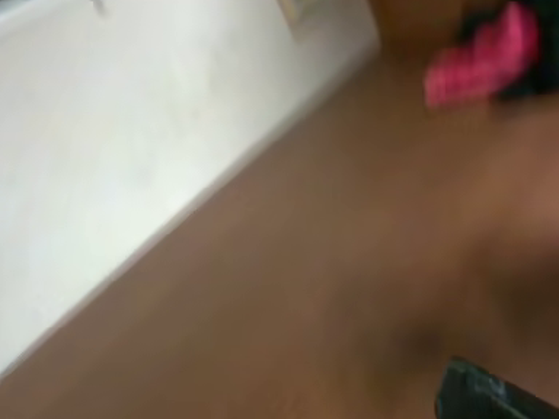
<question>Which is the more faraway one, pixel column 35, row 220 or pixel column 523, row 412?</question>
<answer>Pixel column 35, row 220.</answer>
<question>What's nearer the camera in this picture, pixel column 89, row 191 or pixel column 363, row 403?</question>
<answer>Pixel column 363, row 403.</answer>
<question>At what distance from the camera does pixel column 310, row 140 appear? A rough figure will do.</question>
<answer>81 centimeters.</answer>
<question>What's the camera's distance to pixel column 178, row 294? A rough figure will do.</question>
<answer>56 centimeters.</answer>
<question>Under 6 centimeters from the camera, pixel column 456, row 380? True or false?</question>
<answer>False.</answer>
